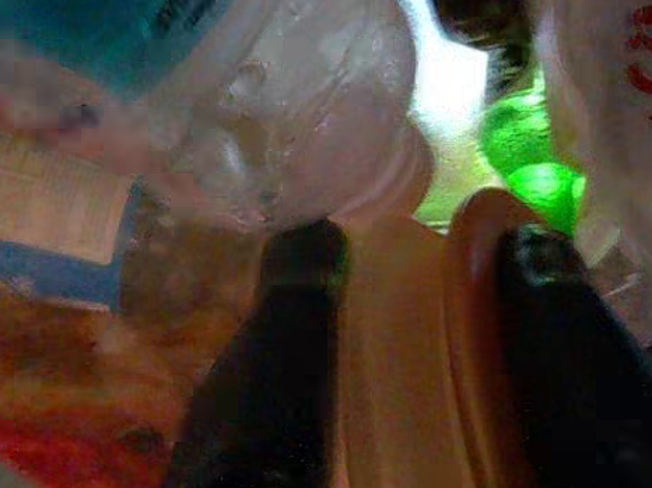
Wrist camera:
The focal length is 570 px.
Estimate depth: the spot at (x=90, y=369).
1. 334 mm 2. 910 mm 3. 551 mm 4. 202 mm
4. 202 mm
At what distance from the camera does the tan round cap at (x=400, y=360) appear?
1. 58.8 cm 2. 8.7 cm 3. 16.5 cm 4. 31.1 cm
2. 8.7 cm
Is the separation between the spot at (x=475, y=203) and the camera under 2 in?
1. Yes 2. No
2. No
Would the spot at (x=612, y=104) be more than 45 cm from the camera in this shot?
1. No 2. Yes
1. No
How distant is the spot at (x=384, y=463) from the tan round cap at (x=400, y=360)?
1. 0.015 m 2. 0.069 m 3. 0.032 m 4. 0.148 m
1. 0.015 m
